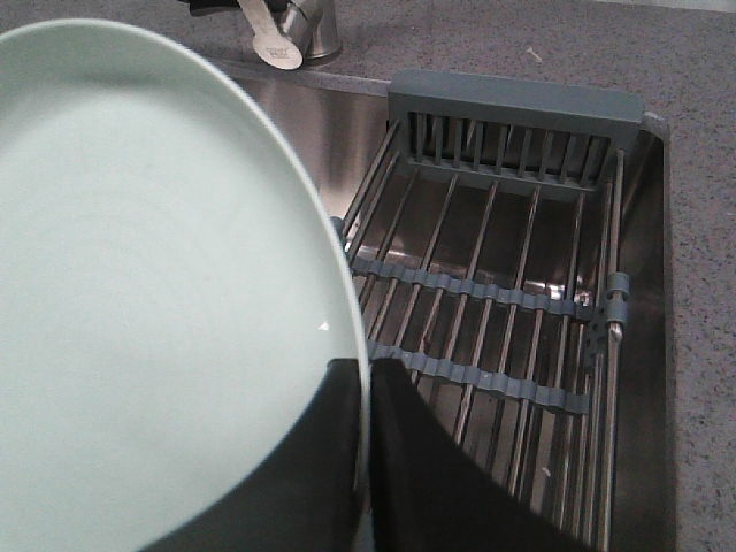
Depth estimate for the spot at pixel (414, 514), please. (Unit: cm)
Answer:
6.5 cm
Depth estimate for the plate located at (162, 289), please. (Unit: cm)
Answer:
15.7 cm
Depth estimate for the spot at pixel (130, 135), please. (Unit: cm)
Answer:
16.7 cm
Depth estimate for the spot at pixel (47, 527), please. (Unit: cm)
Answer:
15.1 cm
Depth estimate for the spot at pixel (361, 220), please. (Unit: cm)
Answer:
43.9 cm
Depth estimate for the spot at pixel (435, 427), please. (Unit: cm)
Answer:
8.9 cm
